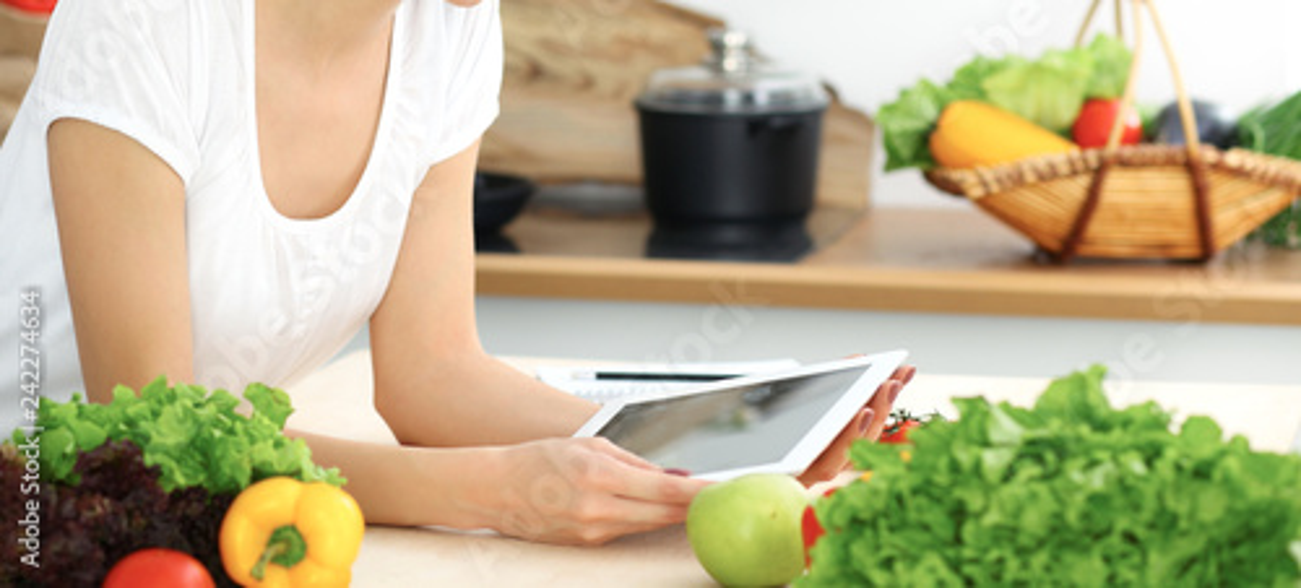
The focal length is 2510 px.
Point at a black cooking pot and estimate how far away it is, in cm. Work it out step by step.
Pixel: (729, 139)
Endpoints: (643, 170), (826, 105)
Span in the image = √((826 - 643)² + (170 - 105)²) = 194 px
Physical span ≈ 22.2 cm
Depth = focal length × physical span / span in the image = 2510 × 22.2 / 194 = 287.2 cm
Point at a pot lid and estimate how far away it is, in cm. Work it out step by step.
Pixel: (732, 81)
Endpoints: (649, 81), (820, 84)
Span in the image = √((820 - 649)² + (84 - 81)²) = 171 px
Physical span ≈ 19.6 cm
Depth = focal length × physical span / span in the image = 2510 × 19.6 / 171 = 287.7 cm
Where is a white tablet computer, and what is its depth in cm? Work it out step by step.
Pixel: (745, 417)
Endpoints: (576, 435), (901, 362)
Span in the image = √((901 - 576)² + (435 - 362)²) = 333 px
Physical span ≈ 22.8 cm
Depth = focal length × physical span / span in the image = 2510 × 22.8 / 333 = 171.9 cm
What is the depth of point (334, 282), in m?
1.877
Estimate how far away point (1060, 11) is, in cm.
304.4
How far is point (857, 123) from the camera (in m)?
3.106
